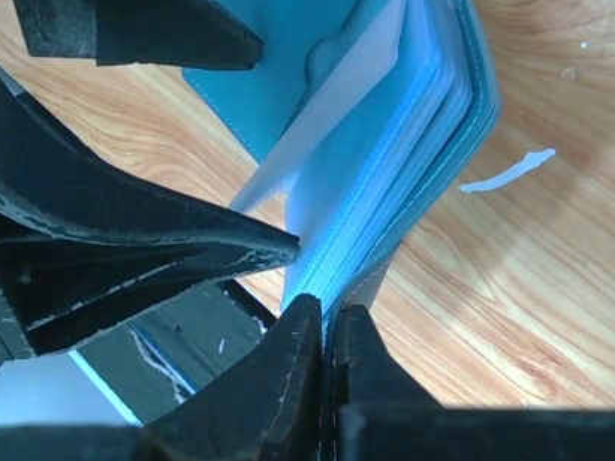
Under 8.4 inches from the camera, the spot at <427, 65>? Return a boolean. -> true
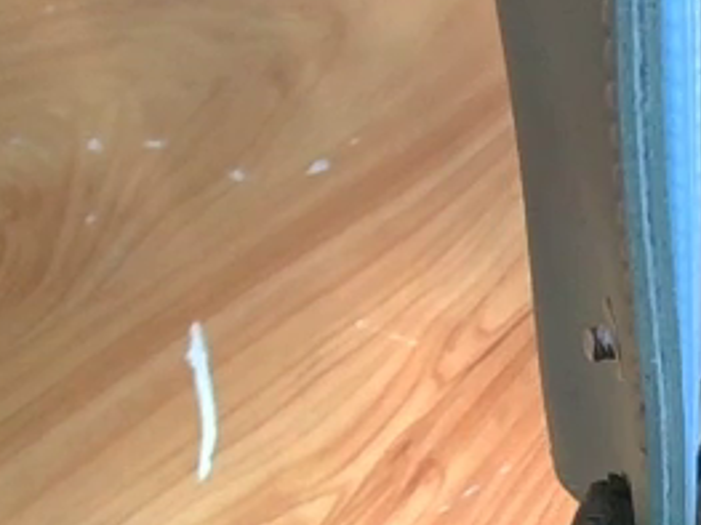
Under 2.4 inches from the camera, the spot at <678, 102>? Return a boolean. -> false
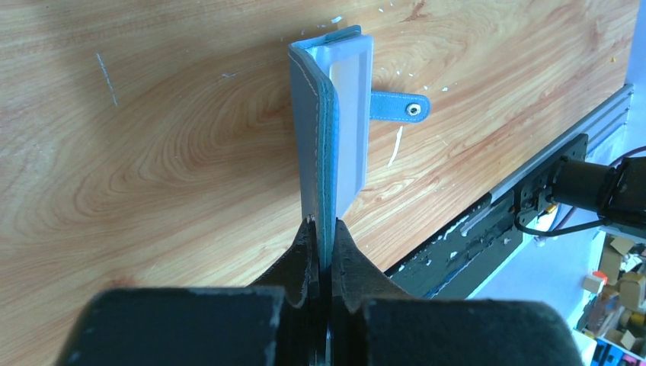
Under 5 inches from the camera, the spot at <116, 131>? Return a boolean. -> false
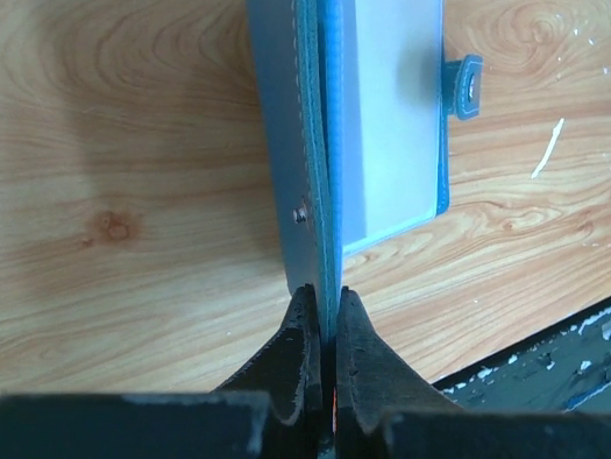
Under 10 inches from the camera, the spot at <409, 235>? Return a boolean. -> true
